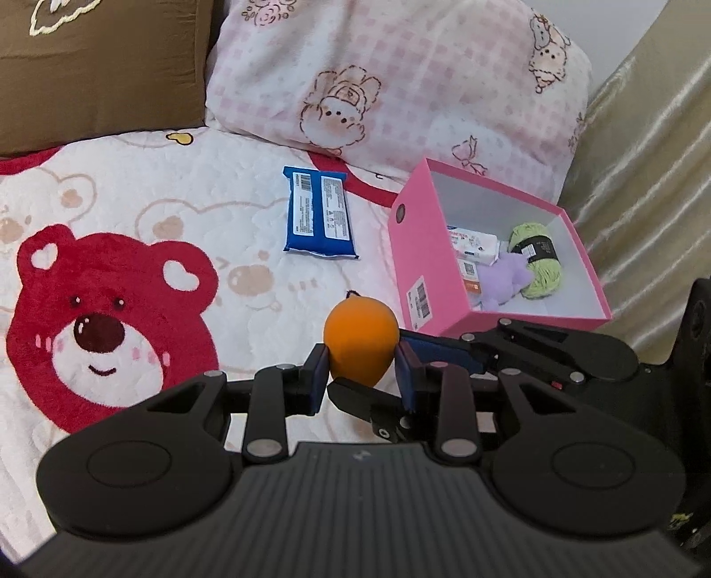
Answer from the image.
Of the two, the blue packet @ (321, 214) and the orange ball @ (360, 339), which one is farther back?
The blue packet.
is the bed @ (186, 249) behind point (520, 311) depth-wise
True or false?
False.
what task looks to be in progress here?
picking up the round orange object
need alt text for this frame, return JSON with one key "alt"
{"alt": "Black gripper at a round orange object over bear-print bedding, with a pink box and a blue packet nearby"}
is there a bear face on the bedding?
Yes, there's a big red bear face on it.
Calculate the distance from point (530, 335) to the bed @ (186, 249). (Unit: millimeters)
310 mm.
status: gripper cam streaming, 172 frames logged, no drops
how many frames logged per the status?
172 frames
